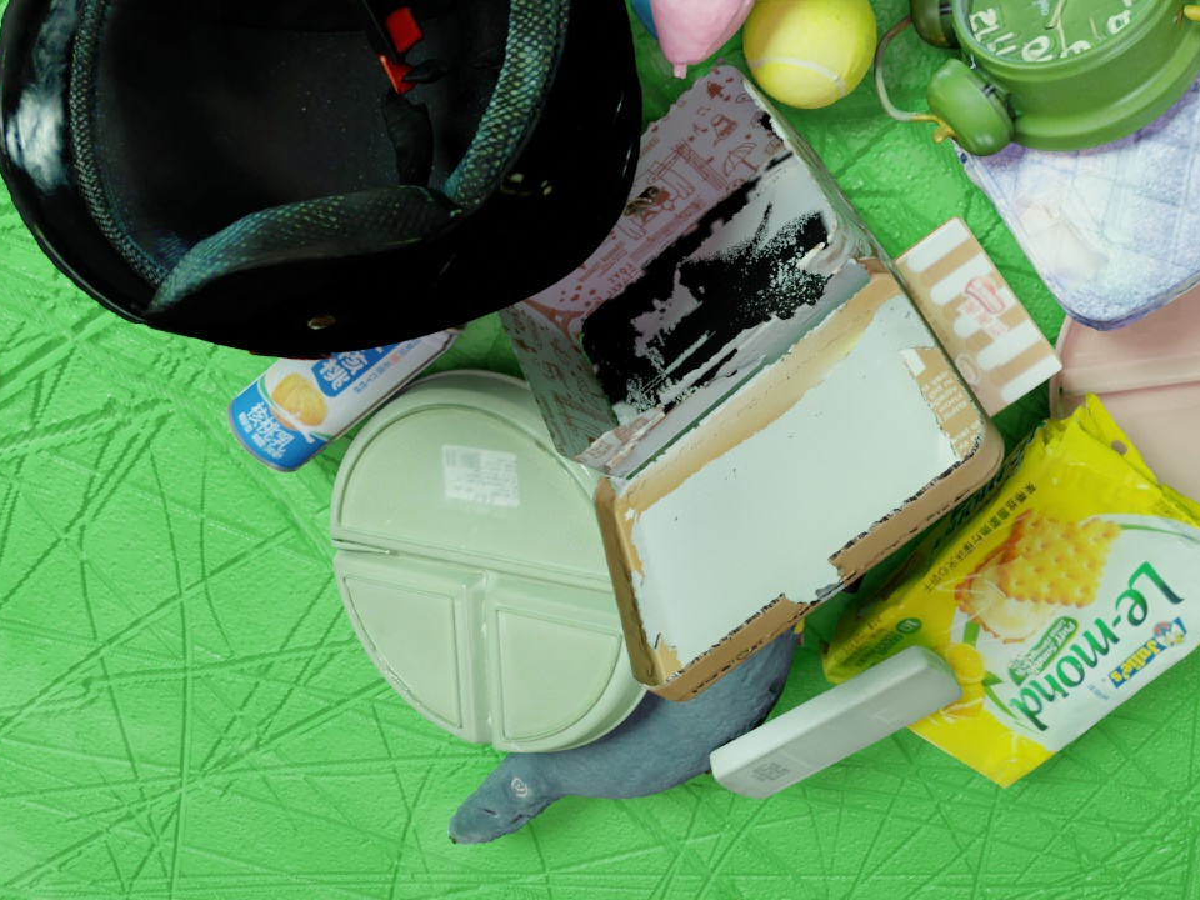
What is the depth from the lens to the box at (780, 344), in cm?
53.0
